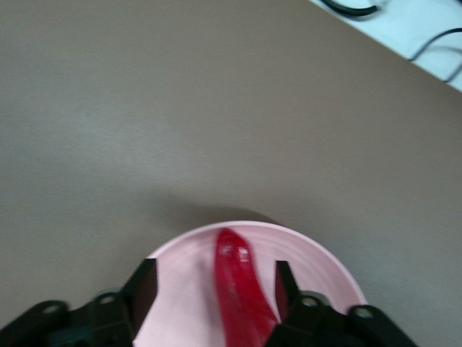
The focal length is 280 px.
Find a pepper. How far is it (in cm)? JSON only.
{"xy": [242, 285], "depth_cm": 19.1}
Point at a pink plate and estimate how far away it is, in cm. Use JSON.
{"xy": [325, 267], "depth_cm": 21.2}
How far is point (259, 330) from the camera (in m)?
0.183
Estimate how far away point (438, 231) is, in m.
0.244
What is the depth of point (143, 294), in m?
0.135
